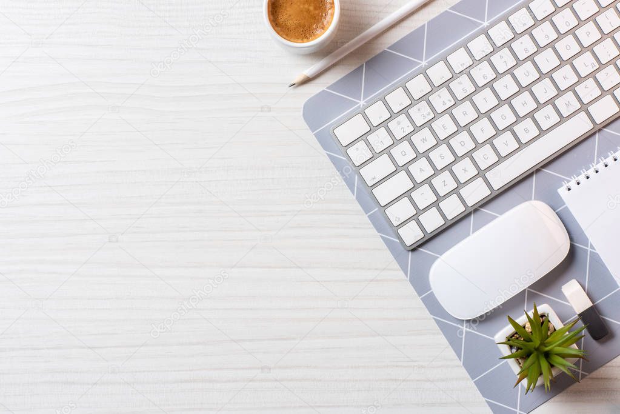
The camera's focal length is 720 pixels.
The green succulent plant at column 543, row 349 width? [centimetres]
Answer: 6.5 cm.
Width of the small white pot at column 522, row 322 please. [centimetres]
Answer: 5.7 cm.
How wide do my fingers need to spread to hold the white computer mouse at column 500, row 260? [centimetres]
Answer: 5.6 cm.
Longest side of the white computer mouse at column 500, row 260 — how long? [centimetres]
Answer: 11.0 cm.
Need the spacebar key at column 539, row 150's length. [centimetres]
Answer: 9.2 cm.
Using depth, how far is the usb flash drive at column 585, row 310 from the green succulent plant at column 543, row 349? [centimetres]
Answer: 5.3 cm.
